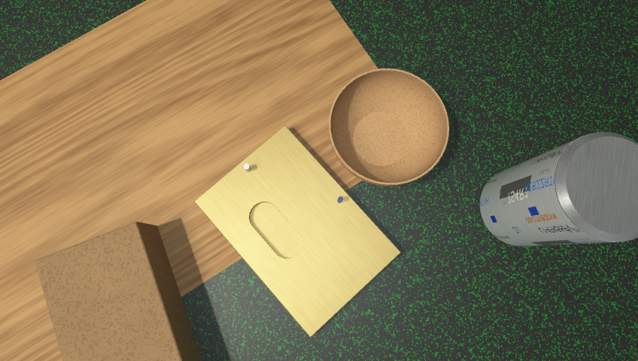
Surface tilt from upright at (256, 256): 90°
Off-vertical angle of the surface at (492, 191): 0°
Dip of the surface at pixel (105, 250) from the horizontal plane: 0°
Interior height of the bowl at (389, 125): 3.9 cm
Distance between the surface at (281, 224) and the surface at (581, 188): 21.4 cm
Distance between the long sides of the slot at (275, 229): 2.5 cm
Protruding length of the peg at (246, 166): 1.2 cm
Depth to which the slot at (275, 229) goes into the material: 0.6 cm
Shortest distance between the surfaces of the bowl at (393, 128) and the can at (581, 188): 5.0 cm
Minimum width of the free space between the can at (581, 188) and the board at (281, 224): 7.7 cm
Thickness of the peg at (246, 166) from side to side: 0.5 cm
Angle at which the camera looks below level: 80°
